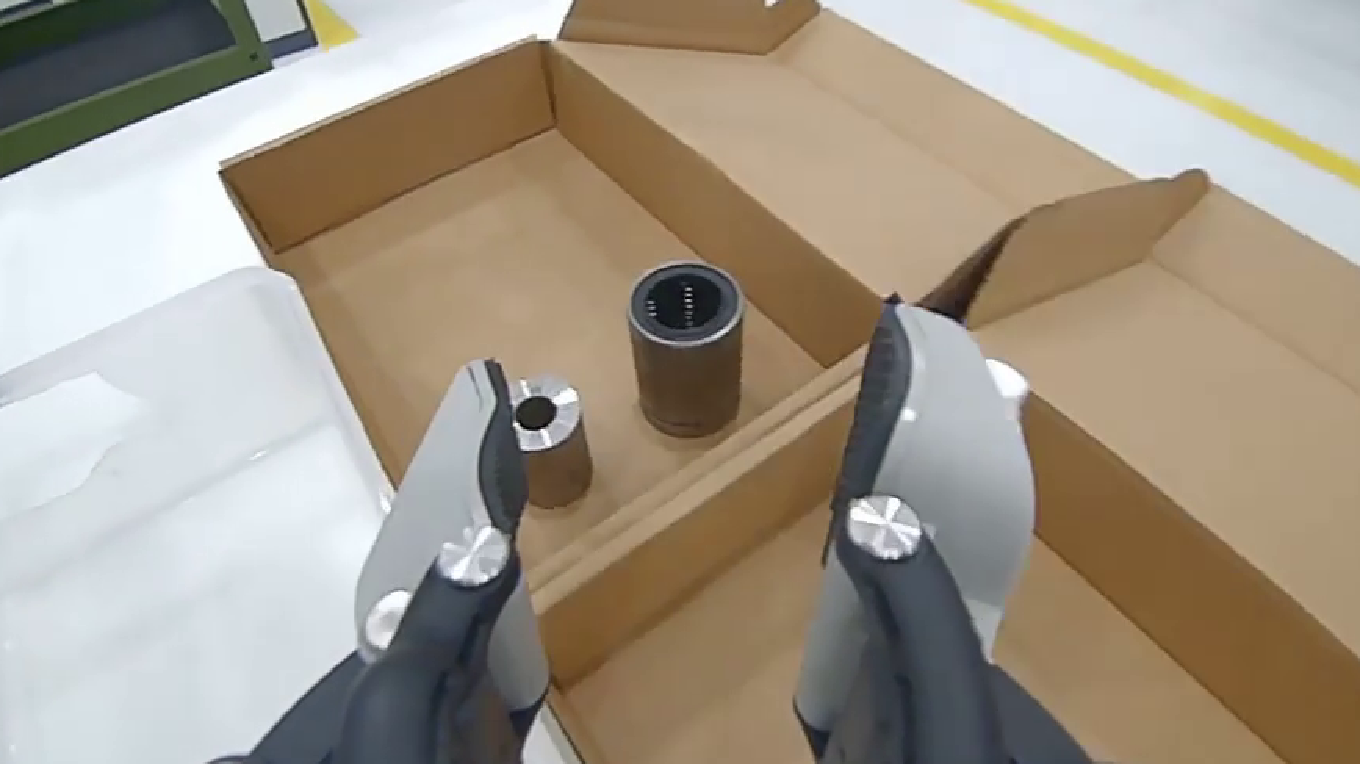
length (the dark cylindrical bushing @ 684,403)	84 mm.
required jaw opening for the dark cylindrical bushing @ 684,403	47 mm.
